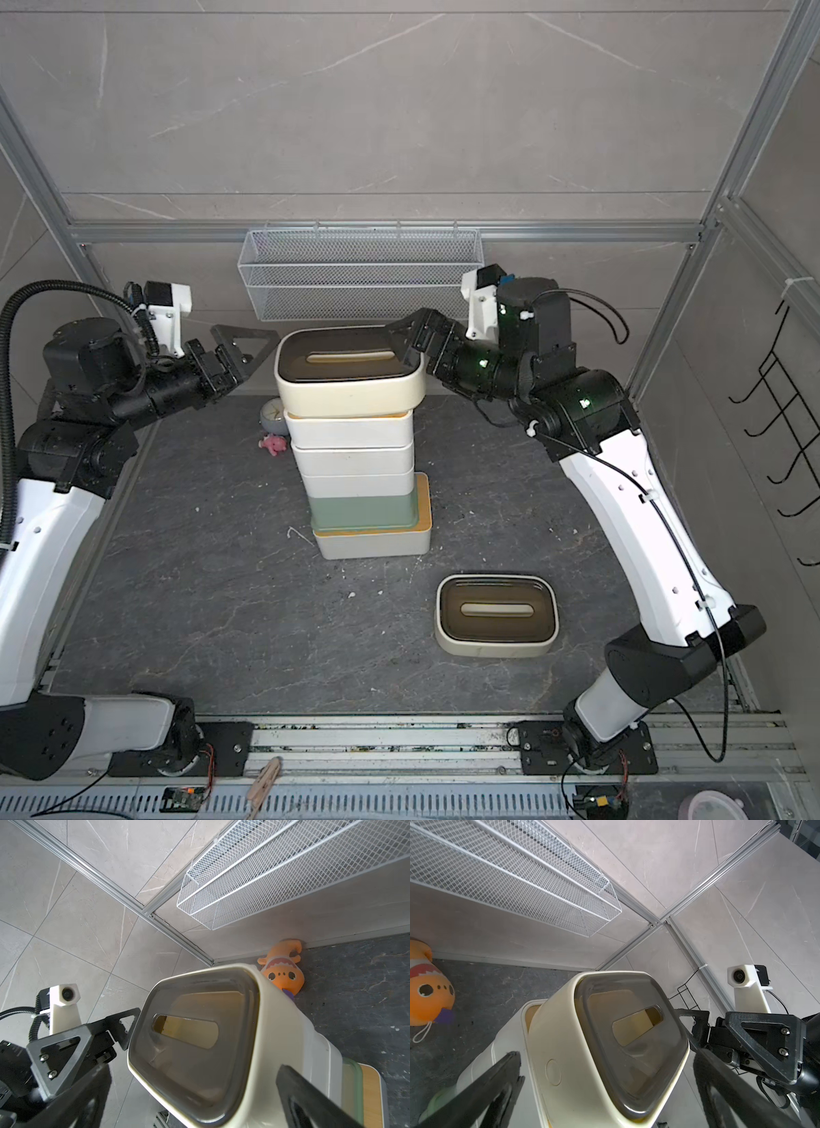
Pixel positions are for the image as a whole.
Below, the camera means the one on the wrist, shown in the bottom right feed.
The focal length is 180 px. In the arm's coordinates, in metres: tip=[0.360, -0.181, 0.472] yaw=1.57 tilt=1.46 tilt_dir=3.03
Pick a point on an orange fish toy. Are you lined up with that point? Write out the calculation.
Orange fish toy: at (412, 990)
Going straight down, the gripper lands at: (569, 1084)
Error right in the picture ≈ -0.168 m
Error up in the picture ≈ 0.191 m
Picture right, in the arm's axes = (cos(yaw), sin(yaw)) = (cos(1.57), sin(1.57)) = (0.001, 1.000)
Picture up, in the arm's axes = (-sin(yaw), cos(yaw)) = (-1.000, 0.001)
Move = error right × picture right + error up × picture up = -0.168 × (0.001, 1.000) + 0.191 × (-1.000, 0.001) = (-0.191, -0.168) m
New position = tip + move = (0.360, -0.181) + (-0.191, -0.168) = (0.169, -0.349) m
Distance to move = √((-0.191)² + (-0.168)²) = 0.254 m
Lined up (within 0.02 m)? 0.254 ≥ 0.02, so no
